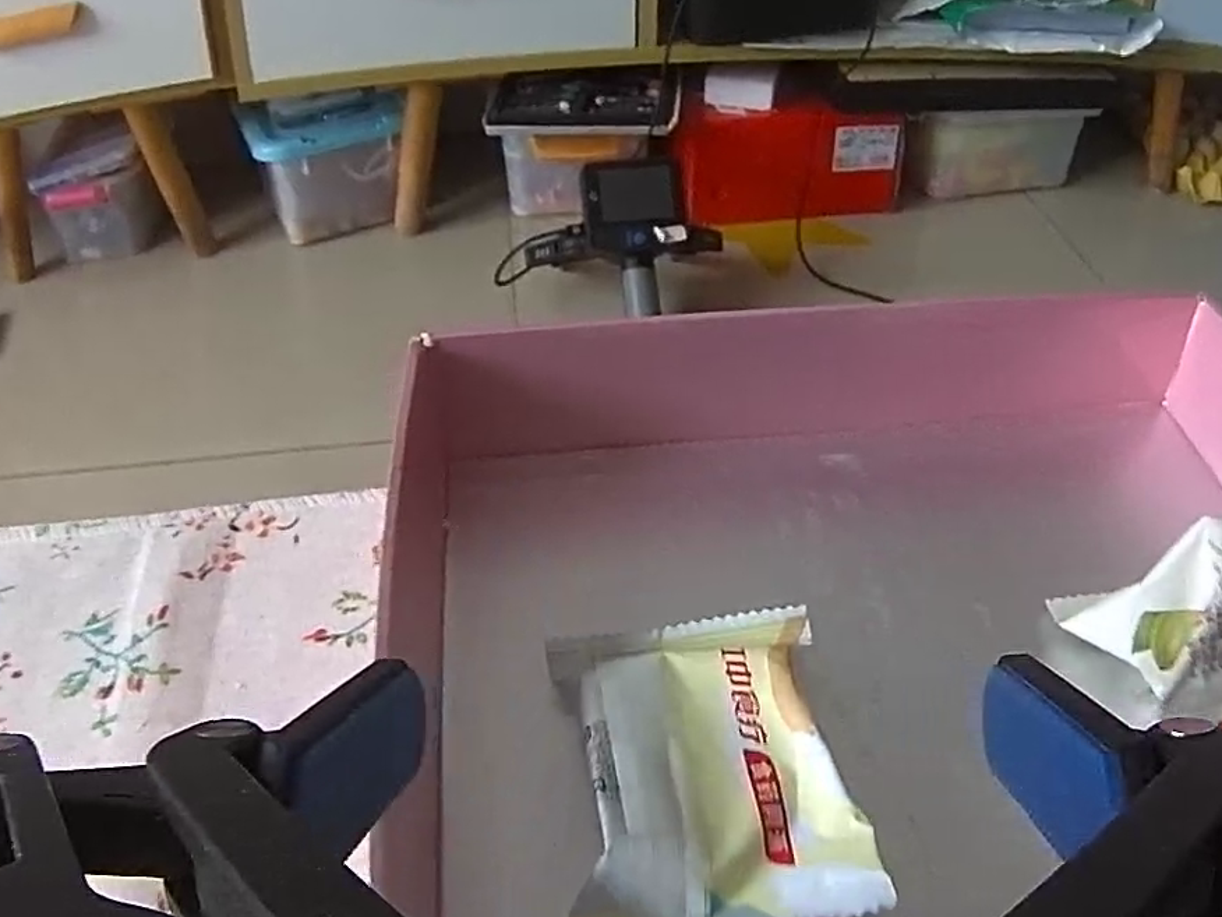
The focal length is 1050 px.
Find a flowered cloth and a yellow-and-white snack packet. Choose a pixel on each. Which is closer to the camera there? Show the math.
Flowered cloth: at (9, 646), depth: about 24.0 cm
Yellow-and-white snack packet: at (727, 779), depth: about 20.7 cm
Compare the depths: 20.7 < 24.0
Closer to the camera: yellow-and-white snack packet
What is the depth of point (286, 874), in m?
0.071
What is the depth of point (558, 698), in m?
0.242
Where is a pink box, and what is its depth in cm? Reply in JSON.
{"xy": [818, 360], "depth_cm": 30.2}
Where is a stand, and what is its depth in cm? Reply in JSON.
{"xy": [629, 221], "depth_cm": 82.4}
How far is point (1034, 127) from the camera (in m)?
1.085
